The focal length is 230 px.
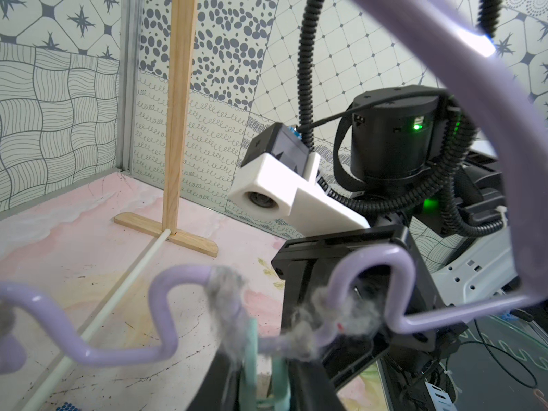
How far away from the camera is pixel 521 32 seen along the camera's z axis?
474mm

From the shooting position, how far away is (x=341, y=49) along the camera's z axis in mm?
514

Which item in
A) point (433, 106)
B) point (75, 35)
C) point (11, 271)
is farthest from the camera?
point (75, 35)

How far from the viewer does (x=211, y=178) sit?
2.257ft

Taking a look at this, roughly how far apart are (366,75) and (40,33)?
63.5cm

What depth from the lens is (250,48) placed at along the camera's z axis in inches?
21.07

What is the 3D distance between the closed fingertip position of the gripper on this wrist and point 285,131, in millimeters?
98

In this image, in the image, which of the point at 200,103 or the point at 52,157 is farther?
the point at 200,103

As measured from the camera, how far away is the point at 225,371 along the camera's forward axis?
62 millimetres

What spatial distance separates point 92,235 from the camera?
16.71 inches

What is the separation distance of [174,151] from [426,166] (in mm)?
343

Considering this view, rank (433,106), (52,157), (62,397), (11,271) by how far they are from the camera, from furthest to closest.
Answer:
(52,157)
(11,271)
(62,397)
(433,106)

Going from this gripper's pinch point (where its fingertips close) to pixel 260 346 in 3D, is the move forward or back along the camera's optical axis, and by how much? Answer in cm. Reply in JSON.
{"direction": "back", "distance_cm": 1.9}

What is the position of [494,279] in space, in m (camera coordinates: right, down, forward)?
(0.312, 0.098, 0.342)

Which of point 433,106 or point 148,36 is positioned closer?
point 433,106

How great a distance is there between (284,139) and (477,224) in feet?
0.619

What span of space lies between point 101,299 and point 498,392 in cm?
71.3

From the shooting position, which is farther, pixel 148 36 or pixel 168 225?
pixel 148 36

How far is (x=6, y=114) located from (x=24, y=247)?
0.214 metres

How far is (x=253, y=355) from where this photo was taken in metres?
0.071

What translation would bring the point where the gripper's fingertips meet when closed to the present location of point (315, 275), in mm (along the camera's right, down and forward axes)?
(30, -7, 50)

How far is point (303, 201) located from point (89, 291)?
1.249ft

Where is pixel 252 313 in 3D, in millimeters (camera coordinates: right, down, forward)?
(-39, 180, 414)

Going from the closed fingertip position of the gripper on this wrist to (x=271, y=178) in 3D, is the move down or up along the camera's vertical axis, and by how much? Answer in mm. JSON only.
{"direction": "up", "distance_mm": 61}

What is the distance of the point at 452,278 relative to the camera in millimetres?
374

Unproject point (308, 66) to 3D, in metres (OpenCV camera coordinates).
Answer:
(0.022, -0.083, 0.146)

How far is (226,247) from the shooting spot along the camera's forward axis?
531mm
